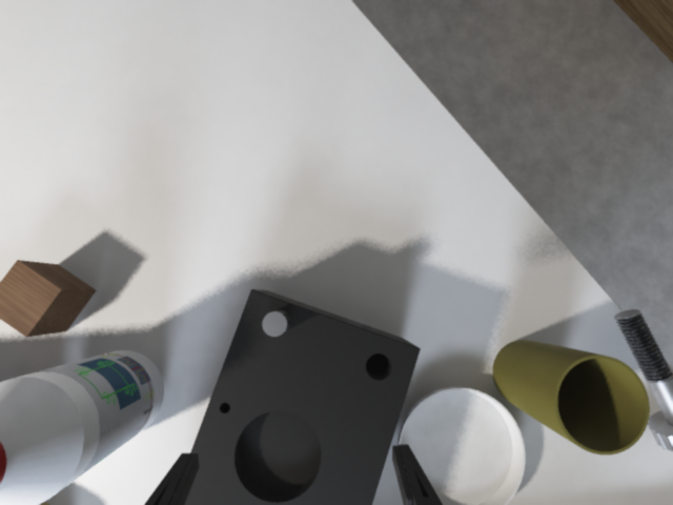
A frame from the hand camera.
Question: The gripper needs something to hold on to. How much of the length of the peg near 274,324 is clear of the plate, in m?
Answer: 0.02 m

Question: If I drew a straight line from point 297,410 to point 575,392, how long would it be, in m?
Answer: 0.19 m

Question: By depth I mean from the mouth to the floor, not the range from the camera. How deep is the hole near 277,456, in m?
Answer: 0.01 m

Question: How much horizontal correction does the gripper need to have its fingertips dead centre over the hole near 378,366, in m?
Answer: 0.04 m

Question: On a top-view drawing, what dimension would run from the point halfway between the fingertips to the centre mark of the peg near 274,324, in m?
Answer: 0.05 m

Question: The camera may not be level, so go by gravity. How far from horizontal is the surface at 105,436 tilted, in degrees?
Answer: 90°

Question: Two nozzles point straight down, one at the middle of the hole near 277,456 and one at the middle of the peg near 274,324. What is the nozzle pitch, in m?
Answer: 0.08 m

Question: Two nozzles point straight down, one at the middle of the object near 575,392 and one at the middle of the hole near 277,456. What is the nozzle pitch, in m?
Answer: 0.18 m

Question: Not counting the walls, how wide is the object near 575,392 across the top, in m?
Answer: 0.05 m

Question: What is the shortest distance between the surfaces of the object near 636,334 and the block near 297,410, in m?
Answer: 0.15 m

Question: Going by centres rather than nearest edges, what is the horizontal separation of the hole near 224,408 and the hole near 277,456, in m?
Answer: 0.04 m

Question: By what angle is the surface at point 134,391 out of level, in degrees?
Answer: 90°

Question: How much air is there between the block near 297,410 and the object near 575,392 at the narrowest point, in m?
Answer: 0.07 m

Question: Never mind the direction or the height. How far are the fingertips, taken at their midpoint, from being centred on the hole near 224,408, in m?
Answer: 0.05 m

